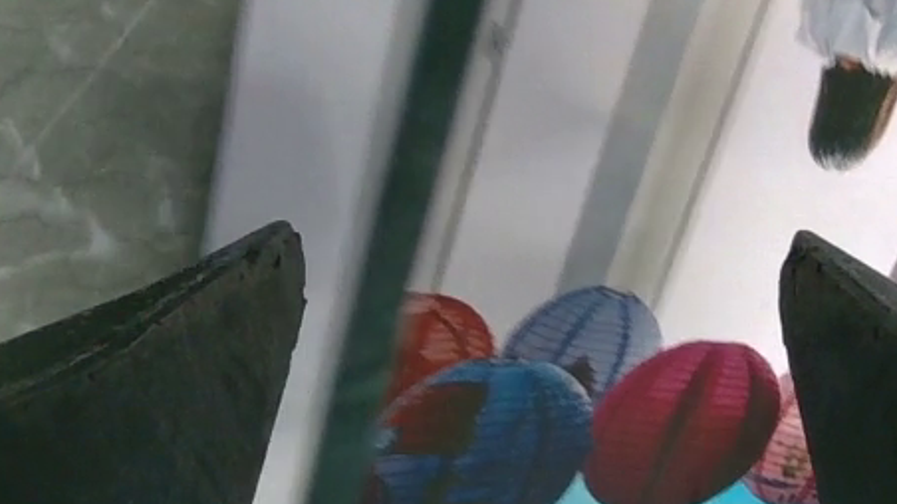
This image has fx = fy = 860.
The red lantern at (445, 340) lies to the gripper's left.
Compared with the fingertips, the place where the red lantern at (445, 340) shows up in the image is lower.
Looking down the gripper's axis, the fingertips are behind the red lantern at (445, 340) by 10 mm.
